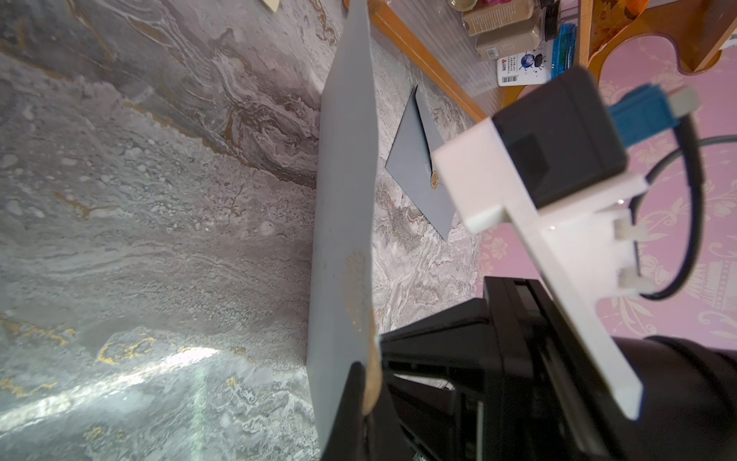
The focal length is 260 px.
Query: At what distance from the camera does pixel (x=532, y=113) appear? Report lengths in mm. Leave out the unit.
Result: 72
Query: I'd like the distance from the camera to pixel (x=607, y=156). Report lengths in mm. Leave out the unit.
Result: 68
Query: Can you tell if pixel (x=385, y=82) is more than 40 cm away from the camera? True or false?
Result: False.
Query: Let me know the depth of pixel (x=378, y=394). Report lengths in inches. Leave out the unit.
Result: 3.0
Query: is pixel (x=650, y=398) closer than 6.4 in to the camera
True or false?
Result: True.
